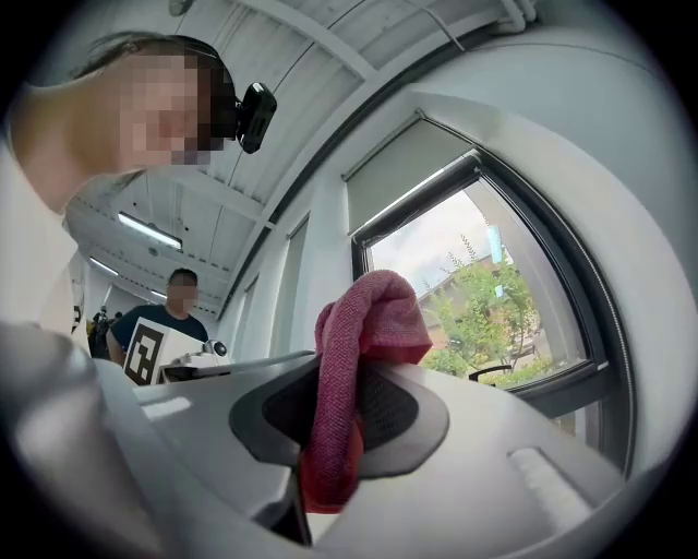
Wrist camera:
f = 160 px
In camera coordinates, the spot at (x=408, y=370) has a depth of 0.075 metres.
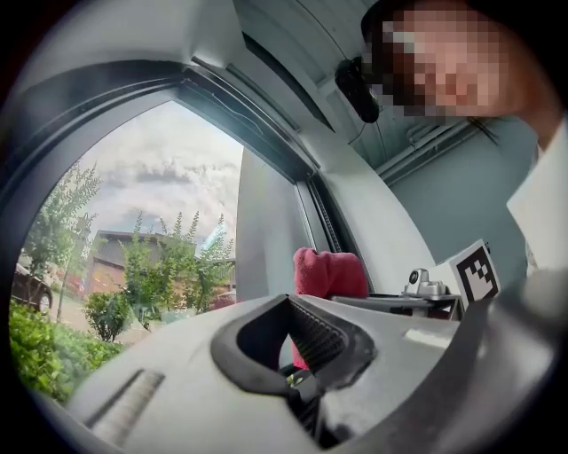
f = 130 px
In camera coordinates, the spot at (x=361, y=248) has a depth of 0.452 metres.
